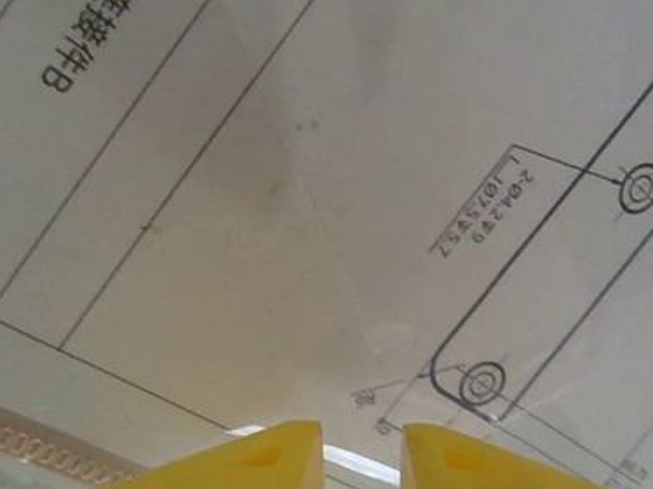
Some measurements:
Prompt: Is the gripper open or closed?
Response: Open, at least partly

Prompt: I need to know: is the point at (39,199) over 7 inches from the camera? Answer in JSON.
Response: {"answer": false}

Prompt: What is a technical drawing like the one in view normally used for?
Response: It is normally used to show how a part should be made or put together.

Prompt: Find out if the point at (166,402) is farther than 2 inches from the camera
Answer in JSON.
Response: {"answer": true}

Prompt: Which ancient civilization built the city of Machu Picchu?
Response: The Inca built Machu Picchu in the 15th century.

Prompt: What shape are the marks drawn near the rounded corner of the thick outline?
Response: They are circles, one inside another.

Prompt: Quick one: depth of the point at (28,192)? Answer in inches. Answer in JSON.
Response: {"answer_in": 3.3}

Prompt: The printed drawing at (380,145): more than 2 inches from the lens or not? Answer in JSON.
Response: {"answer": true}

